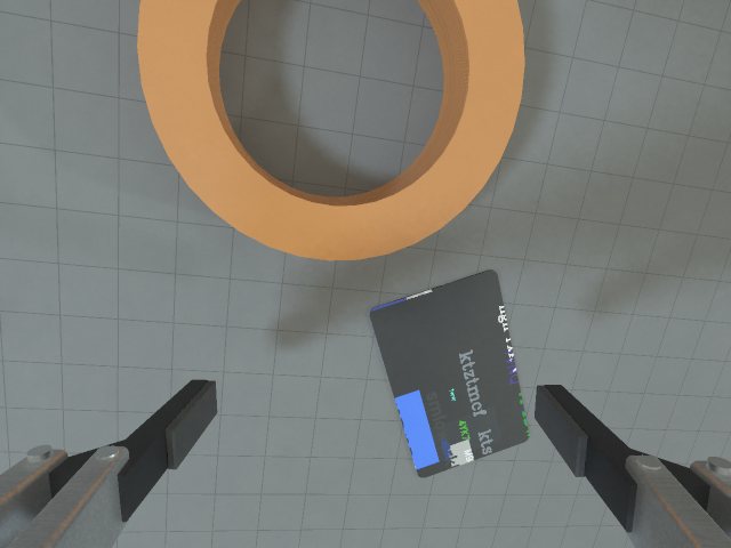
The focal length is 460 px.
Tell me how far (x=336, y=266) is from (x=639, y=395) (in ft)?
0.512

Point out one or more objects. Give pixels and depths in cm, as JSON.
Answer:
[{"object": "card", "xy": [452, 372], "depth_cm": 19.2}]

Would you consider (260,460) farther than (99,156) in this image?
Yes

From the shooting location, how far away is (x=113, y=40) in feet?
0.461

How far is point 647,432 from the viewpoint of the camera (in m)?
0.219

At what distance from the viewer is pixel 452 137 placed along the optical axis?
141mm

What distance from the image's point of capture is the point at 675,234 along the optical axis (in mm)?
192

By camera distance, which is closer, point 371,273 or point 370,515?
point 371,273

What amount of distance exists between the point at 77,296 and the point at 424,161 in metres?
0.130

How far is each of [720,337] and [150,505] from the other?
0.859 feet

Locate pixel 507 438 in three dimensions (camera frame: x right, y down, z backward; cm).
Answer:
(6.4, 7.5, -20.6)

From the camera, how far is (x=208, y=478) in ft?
0.618

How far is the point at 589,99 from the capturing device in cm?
17.0

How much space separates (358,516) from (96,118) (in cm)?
18.9

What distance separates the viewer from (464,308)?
184 mm

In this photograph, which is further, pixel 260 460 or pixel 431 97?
pixel 260 460

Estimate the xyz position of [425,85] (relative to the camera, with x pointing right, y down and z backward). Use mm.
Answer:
(21, -66, -159)

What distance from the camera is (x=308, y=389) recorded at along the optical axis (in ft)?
0.605
